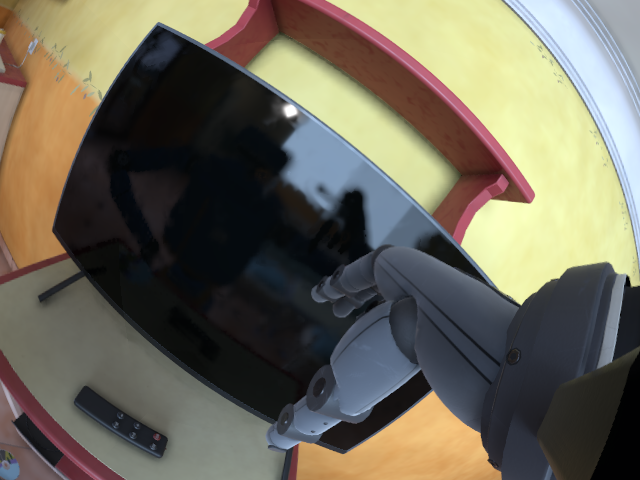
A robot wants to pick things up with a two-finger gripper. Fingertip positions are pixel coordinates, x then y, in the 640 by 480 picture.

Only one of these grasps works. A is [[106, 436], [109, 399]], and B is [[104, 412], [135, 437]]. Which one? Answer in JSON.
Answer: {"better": "A", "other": "too_narrow"}

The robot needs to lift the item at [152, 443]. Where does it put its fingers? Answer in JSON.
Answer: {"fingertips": [[112, 440], [127, 410]]}

